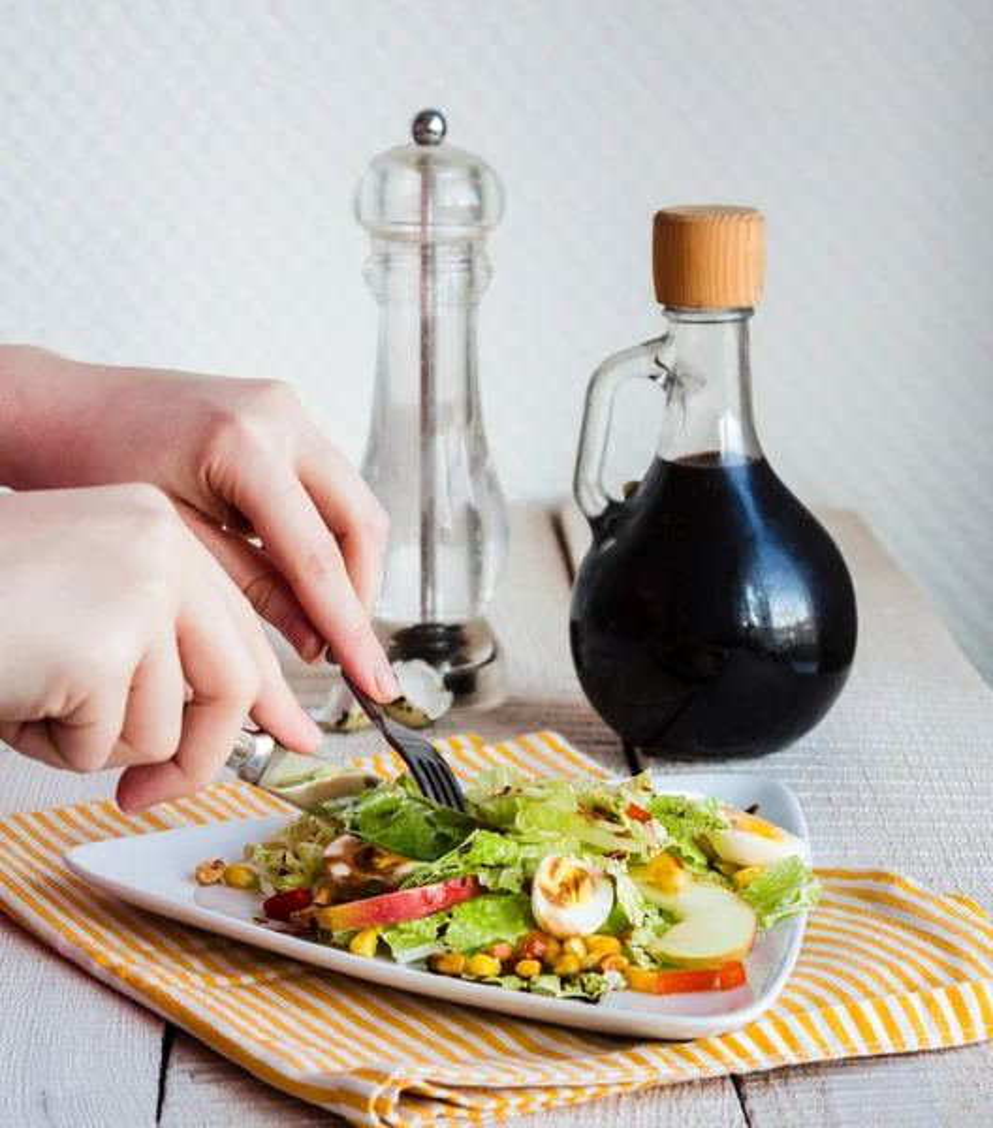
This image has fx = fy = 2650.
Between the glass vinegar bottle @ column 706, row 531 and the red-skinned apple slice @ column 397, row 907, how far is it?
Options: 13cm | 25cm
25cm
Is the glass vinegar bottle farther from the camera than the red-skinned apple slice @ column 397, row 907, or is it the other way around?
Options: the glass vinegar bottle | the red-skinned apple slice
the glass vinegar bottle
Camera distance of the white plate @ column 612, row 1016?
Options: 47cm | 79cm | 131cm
79cm
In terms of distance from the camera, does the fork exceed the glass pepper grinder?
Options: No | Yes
No
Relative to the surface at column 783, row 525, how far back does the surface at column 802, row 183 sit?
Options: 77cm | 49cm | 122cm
49cm
